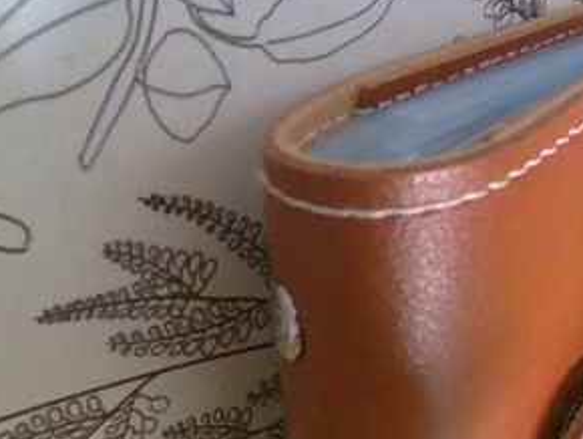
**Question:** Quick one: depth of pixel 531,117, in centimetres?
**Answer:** 6.7 cm.

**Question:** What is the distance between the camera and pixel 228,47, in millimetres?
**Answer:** 75 mm.

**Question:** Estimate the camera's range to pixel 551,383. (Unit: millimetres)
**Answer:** 88 mm.

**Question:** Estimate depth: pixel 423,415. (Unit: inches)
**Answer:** 2.7 in.

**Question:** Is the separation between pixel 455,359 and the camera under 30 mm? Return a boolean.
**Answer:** False

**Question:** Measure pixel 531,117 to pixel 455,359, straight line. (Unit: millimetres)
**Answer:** 22 mm.

